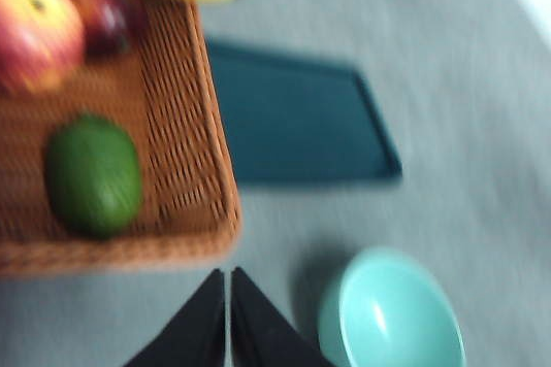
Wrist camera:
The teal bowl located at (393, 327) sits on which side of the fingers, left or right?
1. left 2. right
2
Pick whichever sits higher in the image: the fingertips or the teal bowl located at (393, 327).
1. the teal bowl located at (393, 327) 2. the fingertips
2
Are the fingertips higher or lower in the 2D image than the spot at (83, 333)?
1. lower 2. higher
2
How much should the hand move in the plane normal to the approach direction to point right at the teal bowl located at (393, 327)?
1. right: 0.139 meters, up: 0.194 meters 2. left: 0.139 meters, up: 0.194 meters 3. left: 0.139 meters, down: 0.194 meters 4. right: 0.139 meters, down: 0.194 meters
4
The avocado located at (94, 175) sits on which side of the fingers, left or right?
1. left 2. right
1
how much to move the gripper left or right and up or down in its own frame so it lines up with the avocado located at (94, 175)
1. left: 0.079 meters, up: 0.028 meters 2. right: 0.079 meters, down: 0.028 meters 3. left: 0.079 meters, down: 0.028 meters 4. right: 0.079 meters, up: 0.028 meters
3
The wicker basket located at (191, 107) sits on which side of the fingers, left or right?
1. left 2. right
1
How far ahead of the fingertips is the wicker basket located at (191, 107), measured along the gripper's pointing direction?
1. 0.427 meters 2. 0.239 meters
2
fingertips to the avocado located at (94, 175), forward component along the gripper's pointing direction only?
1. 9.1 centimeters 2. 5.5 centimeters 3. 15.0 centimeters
3
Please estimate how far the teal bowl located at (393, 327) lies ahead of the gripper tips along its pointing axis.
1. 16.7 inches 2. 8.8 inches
2
